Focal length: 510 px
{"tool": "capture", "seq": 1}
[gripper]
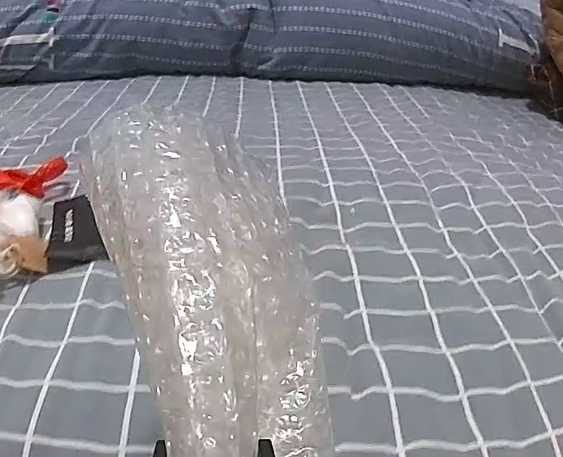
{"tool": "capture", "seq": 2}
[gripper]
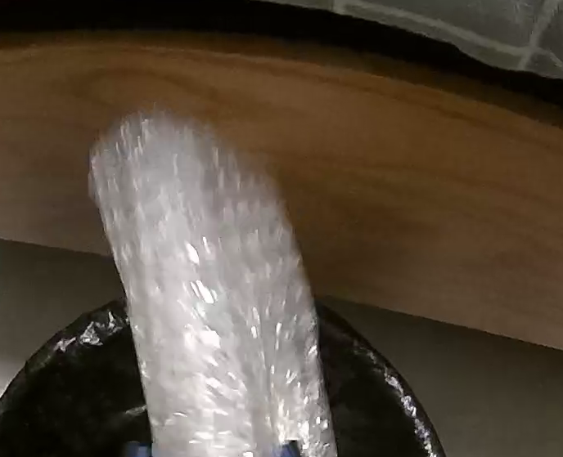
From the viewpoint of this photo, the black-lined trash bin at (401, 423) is 261 millimetres away.
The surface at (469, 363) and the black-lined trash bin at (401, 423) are 298 millimetres apart.
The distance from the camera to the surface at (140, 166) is 156 millimetres.
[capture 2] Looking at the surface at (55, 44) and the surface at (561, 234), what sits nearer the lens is the surface at (55, 44).
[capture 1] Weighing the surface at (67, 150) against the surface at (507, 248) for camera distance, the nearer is the surface at (507, 248).
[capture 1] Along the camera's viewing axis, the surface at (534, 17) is 944 millimetres out.
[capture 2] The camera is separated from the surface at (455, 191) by 191 millimetres.
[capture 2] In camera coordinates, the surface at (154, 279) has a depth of 139 millimetres.
